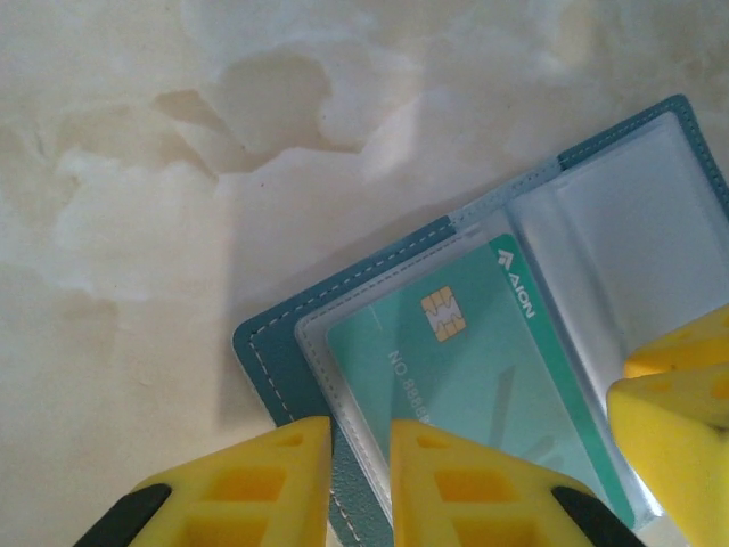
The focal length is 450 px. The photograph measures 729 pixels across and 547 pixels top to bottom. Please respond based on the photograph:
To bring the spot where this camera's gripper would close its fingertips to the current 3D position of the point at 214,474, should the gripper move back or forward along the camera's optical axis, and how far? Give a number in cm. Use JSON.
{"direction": "back", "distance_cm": 2.6}

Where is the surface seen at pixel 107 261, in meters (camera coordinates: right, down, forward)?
(-0.050, -0.003, 0.089)

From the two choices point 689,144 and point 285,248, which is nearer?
point 285,248

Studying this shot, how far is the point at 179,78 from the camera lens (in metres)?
0.097

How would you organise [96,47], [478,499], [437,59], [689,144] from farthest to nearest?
[689,144]
[437,59]
[96,47]
[478,499]

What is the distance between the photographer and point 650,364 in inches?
4.32

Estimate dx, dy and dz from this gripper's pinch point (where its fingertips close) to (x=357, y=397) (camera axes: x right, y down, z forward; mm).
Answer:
(-1, -9, 2)

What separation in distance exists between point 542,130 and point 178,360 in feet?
0.378

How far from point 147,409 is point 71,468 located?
0.016m

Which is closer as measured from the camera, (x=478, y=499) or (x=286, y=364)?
(x=478, y=499)

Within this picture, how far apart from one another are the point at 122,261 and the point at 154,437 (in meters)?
0.036

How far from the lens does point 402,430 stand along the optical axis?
0.083m

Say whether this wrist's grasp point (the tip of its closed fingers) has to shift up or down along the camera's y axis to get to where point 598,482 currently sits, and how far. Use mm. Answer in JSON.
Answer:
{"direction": "down", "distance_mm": 19}

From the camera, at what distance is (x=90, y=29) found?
9.2 cm

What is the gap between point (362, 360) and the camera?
0.318 ft

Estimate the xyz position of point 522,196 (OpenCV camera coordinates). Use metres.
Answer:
(0.045, -0.022, 0.121)

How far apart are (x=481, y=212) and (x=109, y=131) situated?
0.288ft

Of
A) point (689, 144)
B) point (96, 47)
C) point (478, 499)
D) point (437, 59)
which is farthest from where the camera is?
point (689, 144)

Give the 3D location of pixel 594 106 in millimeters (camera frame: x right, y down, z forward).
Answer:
(73, -53, 138)

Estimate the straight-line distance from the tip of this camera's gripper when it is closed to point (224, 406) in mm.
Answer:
29

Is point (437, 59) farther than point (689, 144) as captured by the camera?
No

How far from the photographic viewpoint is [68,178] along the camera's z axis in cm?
8.8

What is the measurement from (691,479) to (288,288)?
84 millimetres

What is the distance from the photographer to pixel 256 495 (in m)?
0.072

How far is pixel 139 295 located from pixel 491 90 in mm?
105

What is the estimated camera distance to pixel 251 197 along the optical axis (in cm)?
10.0

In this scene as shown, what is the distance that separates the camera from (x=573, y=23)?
0.453 feet
